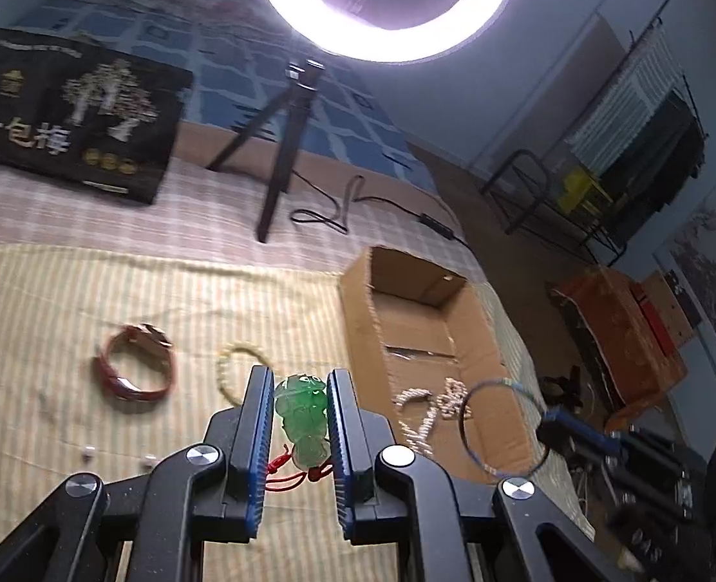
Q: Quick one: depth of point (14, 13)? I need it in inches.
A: 17.3 inches
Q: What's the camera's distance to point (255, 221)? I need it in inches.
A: 17.5 inches
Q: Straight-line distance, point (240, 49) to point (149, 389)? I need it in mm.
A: 905 millimeters
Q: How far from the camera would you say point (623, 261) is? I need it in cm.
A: 284.8 centimeters
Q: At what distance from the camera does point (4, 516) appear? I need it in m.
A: 0.141 meters
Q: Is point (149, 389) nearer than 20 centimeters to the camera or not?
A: nope
